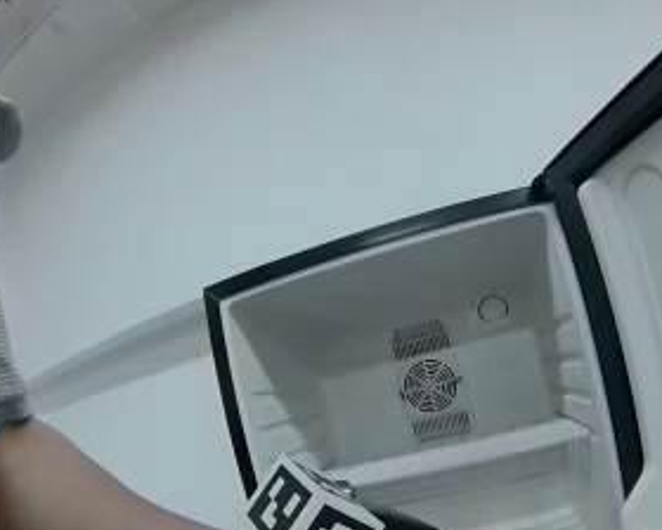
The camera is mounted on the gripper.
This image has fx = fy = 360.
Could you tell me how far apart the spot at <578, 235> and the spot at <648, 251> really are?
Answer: 6 cm
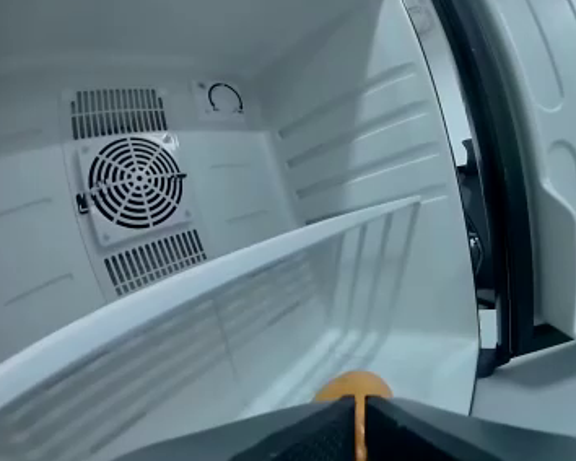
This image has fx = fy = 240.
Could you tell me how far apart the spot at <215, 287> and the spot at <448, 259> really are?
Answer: 23 cm
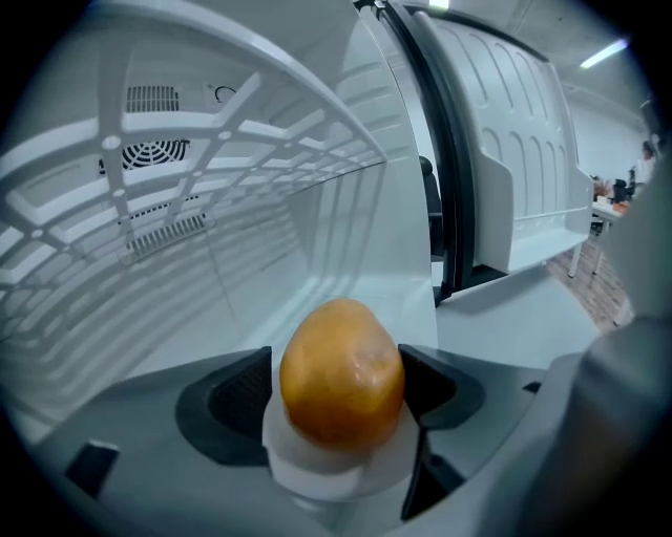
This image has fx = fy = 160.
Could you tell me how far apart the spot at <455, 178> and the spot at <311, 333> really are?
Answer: 21 cm
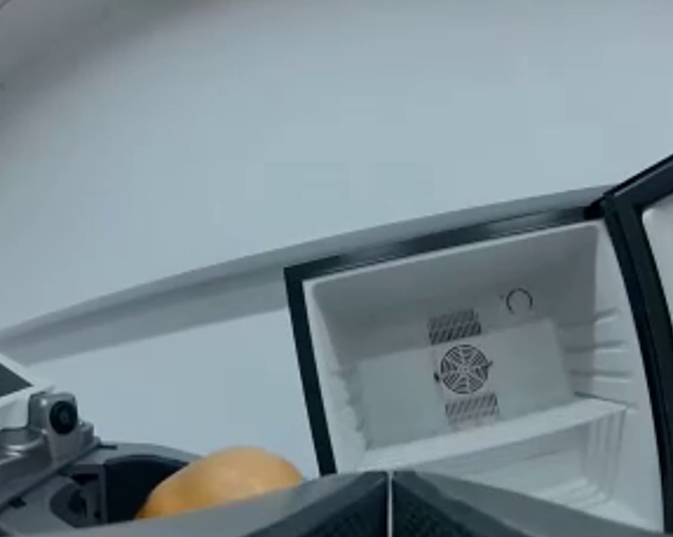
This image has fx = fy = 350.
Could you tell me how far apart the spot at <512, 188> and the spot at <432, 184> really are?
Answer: 24 cm
